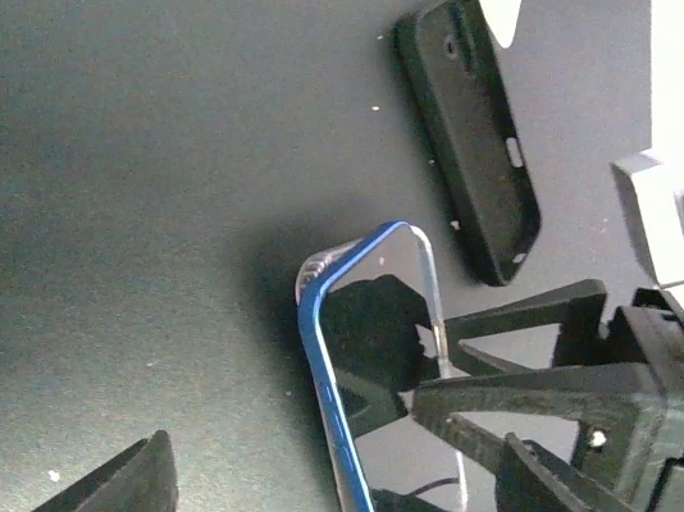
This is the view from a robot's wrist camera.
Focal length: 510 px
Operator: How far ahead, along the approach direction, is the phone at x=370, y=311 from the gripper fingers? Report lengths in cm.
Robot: 9.4 centimetres
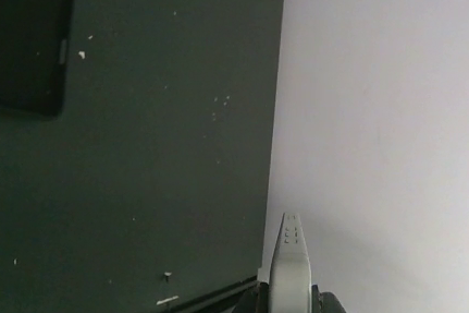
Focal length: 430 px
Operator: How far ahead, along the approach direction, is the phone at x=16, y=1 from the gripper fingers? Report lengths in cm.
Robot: 21.9 centimetres
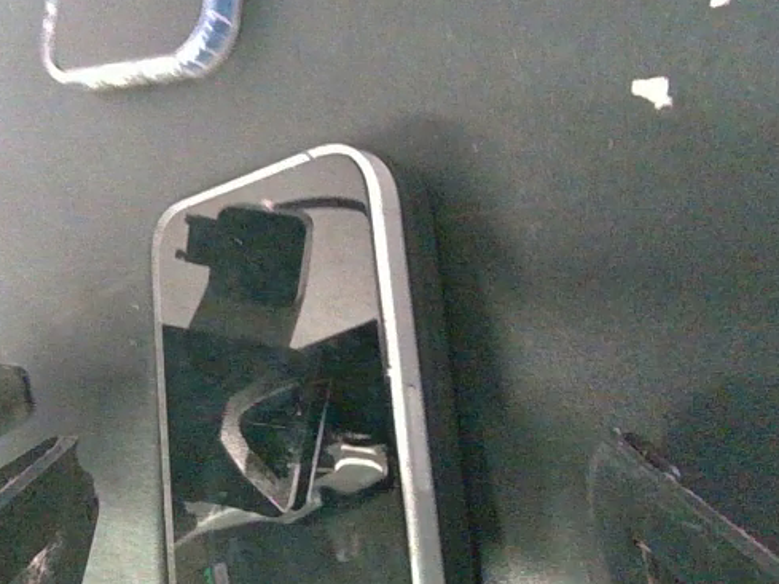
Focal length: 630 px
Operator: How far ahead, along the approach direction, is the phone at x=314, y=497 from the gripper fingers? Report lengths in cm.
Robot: 1.6 centimetres
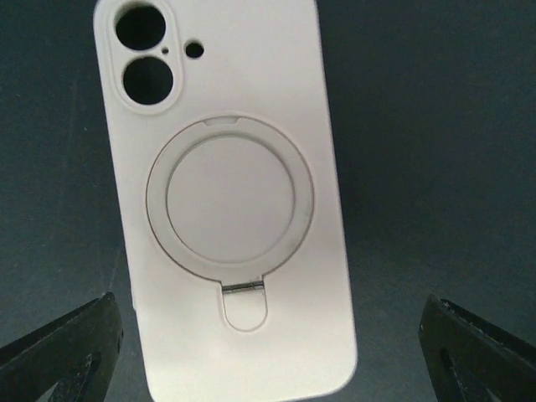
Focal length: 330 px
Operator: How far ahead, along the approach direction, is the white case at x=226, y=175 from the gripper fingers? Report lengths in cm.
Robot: 3.6 centimetres
